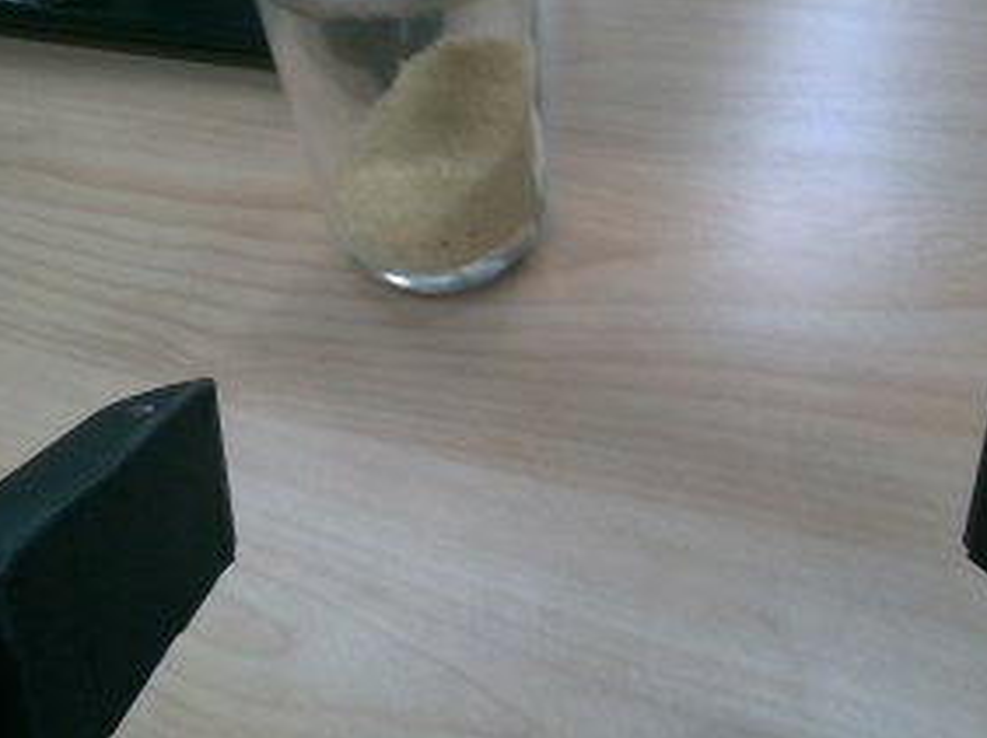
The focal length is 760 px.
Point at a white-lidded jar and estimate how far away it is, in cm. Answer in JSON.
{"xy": [397, 12], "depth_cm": 14.2}
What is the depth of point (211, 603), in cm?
15.1
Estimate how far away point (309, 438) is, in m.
0.176
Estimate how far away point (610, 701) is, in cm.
13.5
